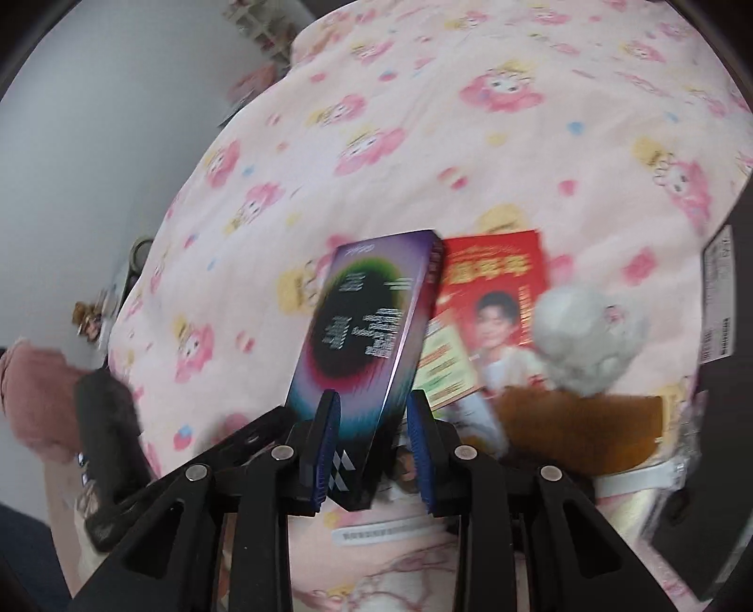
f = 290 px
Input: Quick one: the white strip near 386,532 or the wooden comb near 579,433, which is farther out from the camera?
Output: white strip
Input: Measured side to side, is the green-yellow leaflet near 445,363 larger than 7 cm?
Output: nope
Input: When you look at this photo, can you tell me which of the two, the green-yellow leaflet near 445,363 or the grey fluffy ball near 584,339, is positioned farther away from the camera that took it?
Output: green-yellow leaflet
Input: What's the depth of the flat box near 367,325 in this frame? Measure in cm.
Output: 17.7
